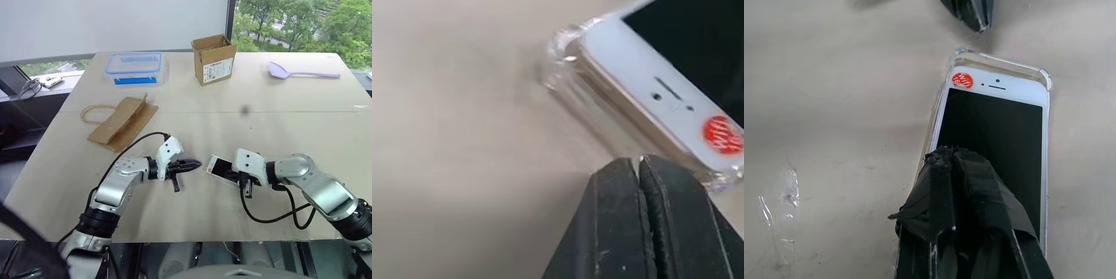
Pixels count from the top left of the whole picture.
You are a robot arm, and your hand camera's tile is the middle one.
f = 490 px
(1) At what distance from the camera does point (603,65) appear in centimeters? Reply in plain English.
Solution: In camera coordinates, point (603,65) has a depth of 12.3 cm.
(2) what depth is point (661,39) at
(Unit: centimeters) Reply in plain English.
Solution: By my estimate, point (661,39) is 12.7 cm from the camera.
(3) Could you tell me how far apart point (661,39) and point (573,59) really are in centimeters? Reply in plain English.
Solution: From point (661,39) to point (573,59) it is 2.4 cm.
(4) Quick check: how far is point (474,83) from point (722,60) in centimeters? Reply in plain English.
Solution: The distance of point (474,83) from point (722,60) is about 6.4 cm.
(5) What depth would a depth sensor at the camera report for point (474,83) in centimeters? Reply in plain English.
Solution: The range from the camera to point (474,83) is 12.2 cm.
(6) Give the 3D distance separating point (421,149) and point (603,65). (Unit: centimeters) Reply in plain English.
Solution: Measured in 3D, the distance from point (421,149) to point (603,65) is 4.8 cm.
